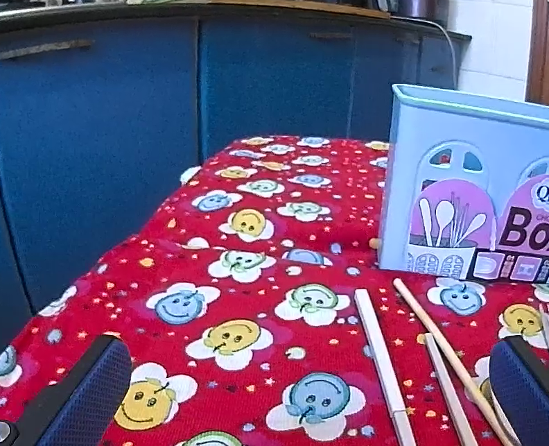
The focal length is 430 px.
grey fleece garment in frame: No.
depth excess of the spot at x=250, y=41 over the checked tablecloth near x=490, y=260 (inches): Can't see any checked tablecloth.
